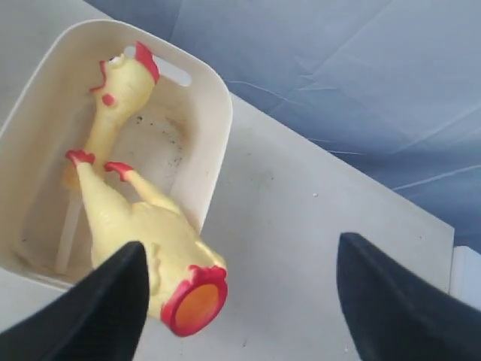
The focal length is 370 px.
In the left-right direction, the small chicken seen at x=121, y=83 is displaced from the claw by 11.7 centimetres to the left.
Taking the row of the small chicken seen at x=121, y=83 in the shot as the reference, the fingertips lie below it.
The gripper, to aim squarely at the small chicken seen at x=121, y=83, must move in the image up.
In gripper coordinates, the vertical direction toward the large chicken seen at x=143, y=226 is down.
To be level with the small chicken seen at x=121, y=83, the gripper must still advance 27.8 centimetres.
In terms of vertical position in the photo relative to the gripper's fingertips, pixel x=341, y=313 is further down.
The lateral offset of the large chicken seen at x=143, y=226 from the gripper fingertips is 7.1 centimetres to the left.
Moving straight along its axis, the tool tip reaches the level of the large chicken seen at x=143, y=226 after 14.2 centimetres.
